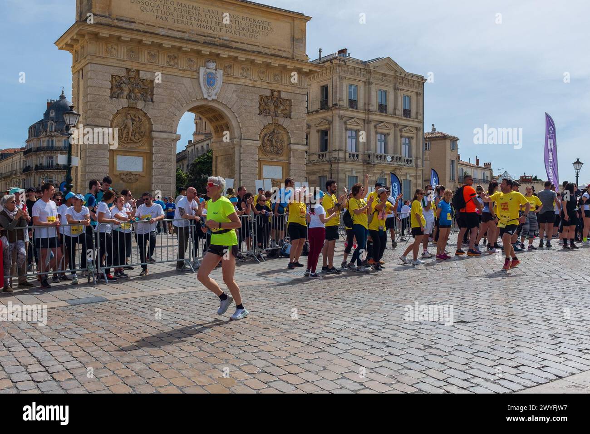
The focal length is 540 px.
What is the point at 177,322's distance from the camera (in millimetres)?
6754

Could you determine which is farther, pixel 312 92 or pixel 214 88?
pixel 312 92

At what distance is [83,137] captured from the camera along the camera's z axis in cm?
2445

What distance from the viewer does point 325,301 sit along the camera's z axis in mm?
8141

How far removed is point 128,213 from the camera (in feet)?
38.7

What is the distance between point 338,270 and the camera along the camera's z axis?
1187 centimetres

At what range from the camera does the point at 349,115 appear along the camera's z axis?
47.9m

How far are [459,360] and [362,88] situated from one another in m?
46.0

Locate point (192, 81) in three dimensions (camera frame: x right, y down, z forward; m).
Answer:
(-5.10, -6.77, 26.83)

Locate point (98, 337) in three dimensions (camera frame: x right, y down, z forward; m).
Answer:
(-2.19, 1.34, 6.00)

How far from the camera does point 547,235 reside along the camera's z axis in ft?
60.4

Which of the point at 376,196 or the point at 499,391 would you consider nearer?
the point at 499,391

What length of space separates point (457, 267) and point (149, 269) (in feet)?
23.4

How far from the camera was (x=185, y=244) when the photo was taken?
12.3 metres

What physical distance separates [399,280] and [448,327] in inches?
164

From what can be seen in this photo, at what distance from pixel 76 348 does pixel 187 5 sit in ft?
78.9

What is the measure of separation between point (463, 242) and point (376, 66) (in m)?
33.9

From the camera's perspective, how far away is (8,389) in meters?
4.32

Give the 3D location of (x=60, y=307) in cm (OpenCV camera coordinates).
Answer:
(-343, 132, 788)

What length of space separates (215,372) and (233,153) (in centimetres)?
2471
